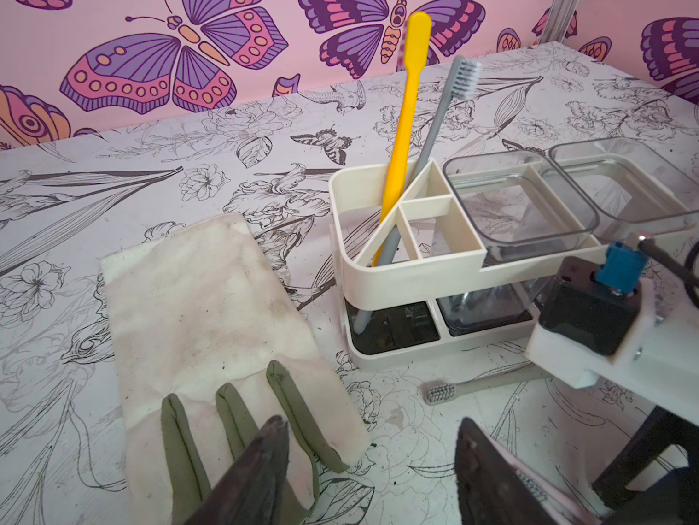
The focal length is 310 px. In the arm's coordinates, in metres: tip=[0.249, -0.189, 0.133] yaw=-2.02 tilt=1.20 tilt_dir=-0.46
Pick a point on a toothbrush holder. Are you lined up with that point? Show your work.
Toothbrush holder: at (413, 269)
Going straight down, the gripper lands at: (367, 494)
Offset right in the image ≈ 0.020 m
Offset up in the image ≈ 0.071 m
Image right, in the arm's axes = (cos(yaw), sin(yaw)) = (cos(-2.02), sin(-2.02)) = (-0.434, -0.901)
Image up, in the arm's axes = (-sin(yaw), cos(yaw)) = (0.901, -0.434)
Move = offset right · image right + offset up · image up = 0.020 · (-0.434, -0.901) + 0.071 · (0.901, -0.434) = (0.055, -0.049) m
Target = tip + move = (0.249, -0.189) + (0.055, -0.049) = (0.304, -0.238) m
Distance to move = √(0.055² + (-0.049)²) = 0.074 m
Lined up (within 0.02 m)? 0.074 ≥ 0.02, so no
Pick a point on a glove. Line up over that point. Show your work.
Glove: at (204, 299)
Going straight down, the gripper lands at: (367, 494)
Offset right in the image ≈ -0.135 m
Offset up in the image ≈ 0.123 m
Image right, in the arm's axes = (cos(yaw), sin(yaw)) = (cos(-2.02), sin(-2.02)) = (-0.434, -0.901)
Image up, in the arm's axes = (-sin(yaw), cos(yaw)) = (0.901, -0.434)
Move = offset right · image right + offset up · image up = -0.135 · (-0.434, -0.901) + 0.123 · (0.901, -0.434) = (0.169, 0.068) m
Target = tip + move = (0.249, -0.189) + (0.169, 0.068) = (0.418, -0.121) m
Distance to move = √(0.169² + 0.068²) = 0.182 m
Lined up already (within 0.02 m)? 0.182 ≥ 0.02, so no
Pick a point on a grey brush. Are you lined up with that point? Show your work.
Grey brush: at (434, 131)
Going straight down, the gripper lands at: (367, 494)
Offset right in the image ≈ 0.039 m
Offset up in the image ≈ 0.157 m
Image right, in the arm's axes = (cos(yaw), sin(yaw)) = (cos(-2.02), sin(-2.02)) = (-0.434, -0.901)
Image up, in the arm's axes = (-sin(yaw), cos(yaw)) = (0.901, -0.434)
Move = offset right · image right + offset up · image up = 0.039 · (-0.434, -0.901) + 0.157 · (0.901, -0.434) = (0.125, -0.103) m
Target = tip + move = (0.249, -0.189) + (0.125, -0.103) = (0.374, -0.292) m
Distance to move = √(0.125² + (-0.103)²) = 0.162 m
Lined up (within 0.02 m)? 0.162 ≥ 0.02, so no
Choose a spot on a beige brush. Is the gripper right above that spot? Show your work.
Beige brush: at (471, 385)
Going straight down, the gripper lands at: (367, 494)
Offset right in the image ≈ 0.074 m
Offset up in the image ≈ 0.060 m
Image right, in the arm's axes = (cos(yaw), sin(yaw)) = (cos(-2.02), sin(-2.02)) = (-0.434, -0.901)
Image up, in the arm's axes = (-sin(yaw), cos(yaw)) = (0.901, -0.434)
Move = offset right · image right + offset up · image up = 0.074 · (-0.434, -0.901) + 0.060 · (0.901, -0.434) = (0.022, -0.093) m
Target = tip + move = (0.249, -0.189) + (0.022, -0.093) = (0.271, -0.282) m
Distance to move = √(0.022² + (-0.093)²) = 0.096 m
Lined up (within 0.02 m)? 0.096 ≥ 0.02, so no
